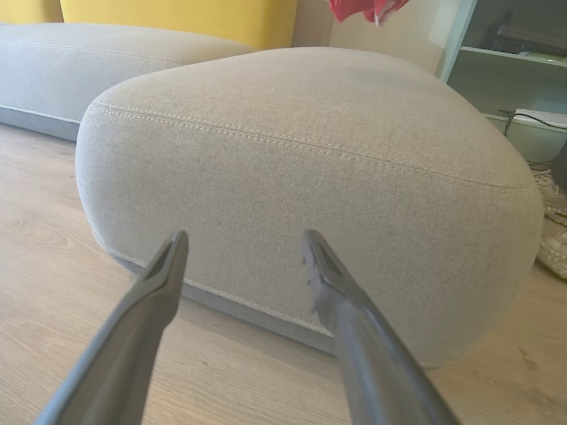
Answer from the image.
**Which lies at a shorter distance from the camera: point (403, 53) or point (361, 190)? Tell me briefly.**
The nearer one is point (361, 190).

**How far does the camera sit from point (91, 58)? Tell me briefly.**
74.8cm from the camera.

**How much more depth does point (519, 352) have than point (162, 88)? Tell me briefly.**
by 19.9cm

